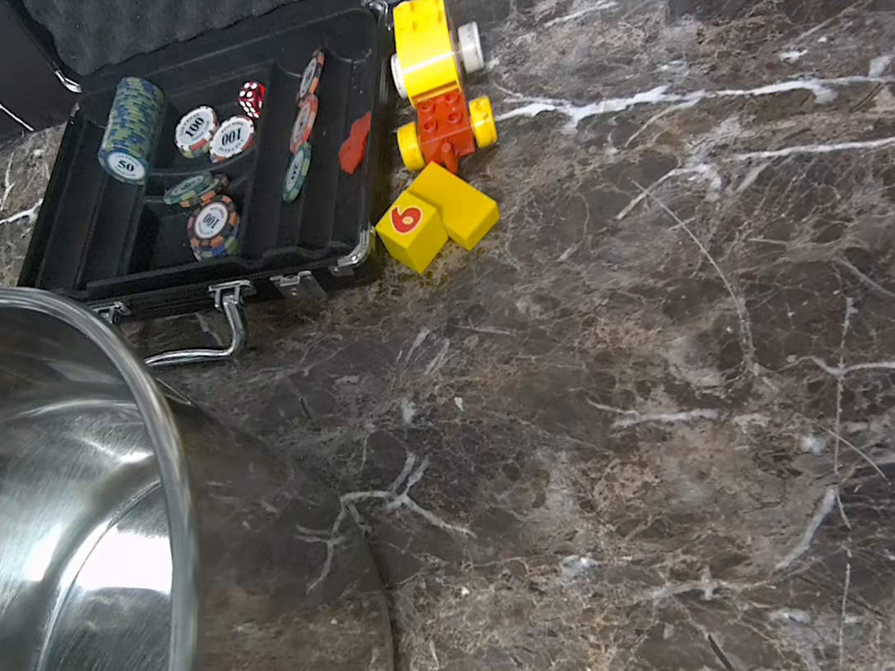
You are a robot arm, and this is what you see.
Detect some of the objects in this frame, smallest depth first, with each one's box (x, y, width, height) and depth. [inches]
- yellow toy block: [376, 189, 73, 85], 12.8 in
- yellow toy block: [409, 163, 91, 88], 13.2 in
- poker chip: [188, 195, 51, 65], 15.1 in
- poker chip: [163, 173, 64, 35], 15.7 in
- poker chip: [210, 116, 45, 46], 16.9 in
- poker chip: [175, 106, 43, 53], 17.5 in

